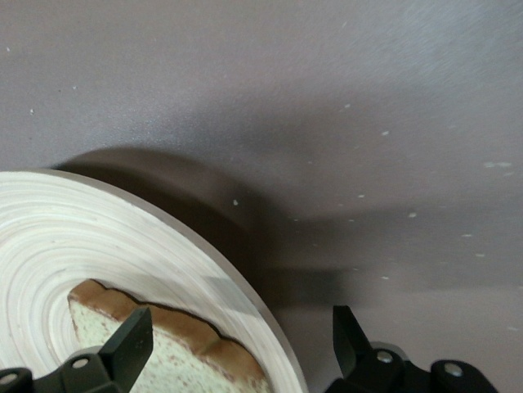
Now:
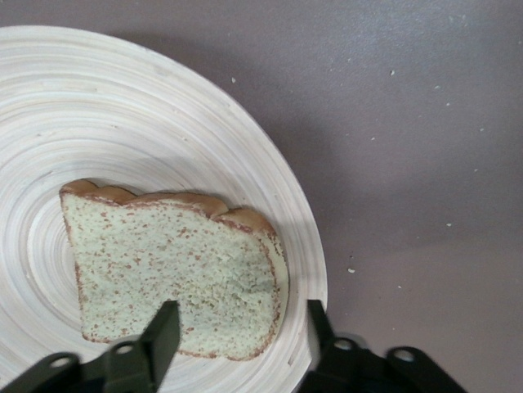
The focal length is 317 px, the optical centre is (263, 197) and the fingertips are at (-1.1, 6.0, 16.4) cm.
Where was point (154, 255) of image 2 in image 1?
[148, 368]
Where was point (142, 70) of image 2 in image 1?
[132, 217]
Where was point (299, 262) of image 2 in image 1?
out of view
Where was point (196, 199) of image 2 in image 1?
[186, 329]
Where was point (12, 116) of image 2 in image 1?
[31, 227]
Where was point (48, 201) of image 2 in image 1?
[64, 290]
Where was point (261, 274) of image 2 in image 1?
out of view
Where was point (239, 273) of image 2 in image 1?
out of view
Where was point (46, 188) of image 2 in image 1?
[62, 281]
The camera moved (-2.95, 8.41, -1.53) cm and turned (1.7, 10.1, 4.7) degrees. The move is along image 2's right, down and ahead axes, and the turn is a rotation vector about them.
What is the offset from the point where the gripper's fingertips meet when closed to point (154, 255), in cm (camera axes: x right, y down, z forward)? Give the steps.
Same point in image 1: (148, 368)
Lens distortion: small
Corrected for the turn = (148, 368) rotated by (-1.7, -10.1, -4.7) degrees = (94, 407)
Disparity in y = 407 − 255 = 152 px
Pixels from centre = 407 − 197 = 210 px
Depth = (focal length × move down − pixels from centre × move ahead) ÷ disparity = (317 × 8.41 − 210 × (-1.53)) ÷ 152 = (2665.97 − (-321.3)) ÷ 152 = 2987.27 ÷ 152 = 19.7 cm
Right of the camera = (x − centre x) × depth ÷ focal length = (154 − 263) × 19.7 ÷ 317 = -6.8 cm
Down from the camera = (y − centre y) × depth ÷ focal length = (255 − 197) × 19.7 ÷ 317 = 3.6 cm
Offset = (right, down, depth) − fingertips = (-6.8, 3.6, 19.7) − (-1.1, 6.0, 16.4) = (-5.7, -2.4, 3.3) cm
Between the fingers? no
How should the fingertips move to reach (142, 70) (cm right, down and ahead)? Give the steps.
Same point in image 1: (132, 217)
Lens distortion: small
Corrected for the turn = (132, 217) rotated by (-1.7, -10.1, -4.7) degrees = (63, 243)
Disparity in y = 243 − 70 = 173 px
Pixels from centre = 243 − 197 = 46 px
Depth = (focal length × move down − pixels from centre × move ahead) ÷ disparity = (317 × 8.41 − 46 × (-1.53)) ÷ 173 = (2665.97 − (-70.38)) ÷ 173 = 2736.35 ÷ 173 = 15.8 cm
Right of the camera = (x − centre x) × depth ÷ focal length = (142 − 263) × 15.8 ÷ 317 = -6.0 cm
Down from the camera = (y − centre y) × depth ÷ focal length = (70 − 197) × 15.8 ÷ 317 = -6.3 cm
Offset = (right, down, depth) − fingertips = (-6.0, -6.3, 15.8) − (-1.1, 6.0, 16.4) = (-4.9, -12.3, -0.6) cm
Between the fingers? no
